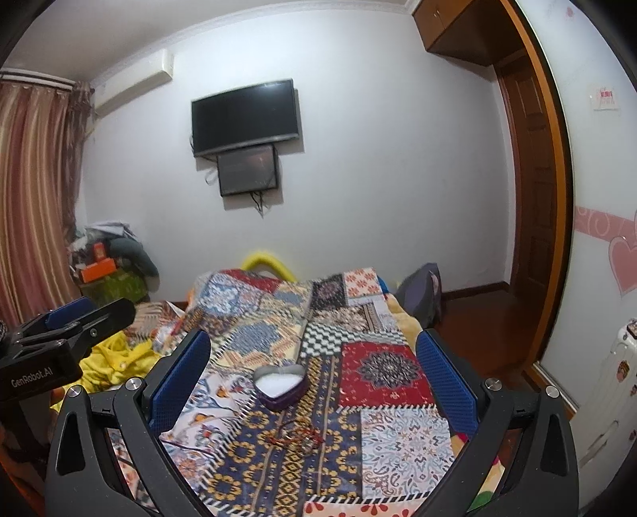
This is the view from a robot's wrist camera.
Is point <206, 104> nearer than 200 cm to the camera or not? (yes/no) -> Yes.
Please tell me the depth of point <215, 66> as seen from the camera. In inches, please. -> Roughly 50.6 in.
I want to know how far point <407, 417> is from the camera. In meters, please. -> Maybe 0.285 m.
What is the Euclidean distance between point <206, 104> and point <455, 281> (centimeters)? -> I'd say 228.0 cm.
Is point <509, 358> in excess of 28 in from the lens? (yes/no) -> Yes.
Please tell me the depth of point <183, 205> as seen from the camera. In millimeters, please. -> About 1580 mm from the camera.
